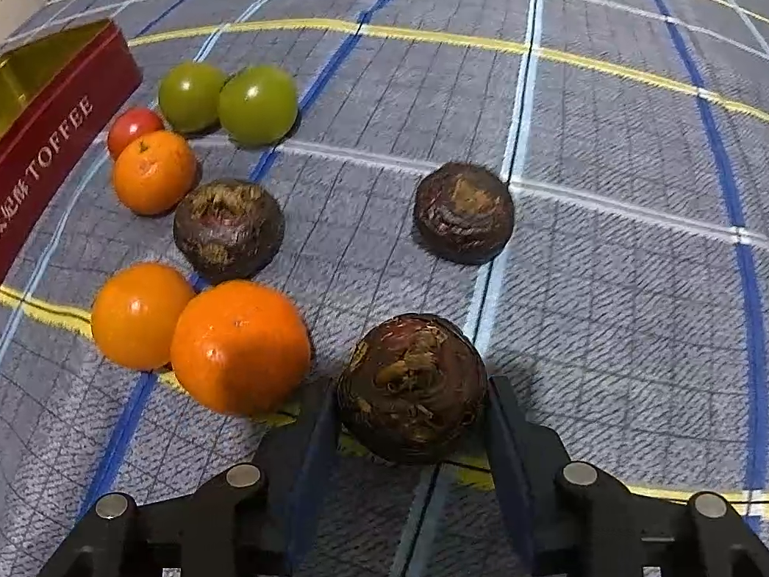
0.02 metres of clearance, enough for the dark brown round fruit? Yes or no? no
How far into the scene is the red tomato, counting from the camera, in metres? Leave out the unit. 0.176
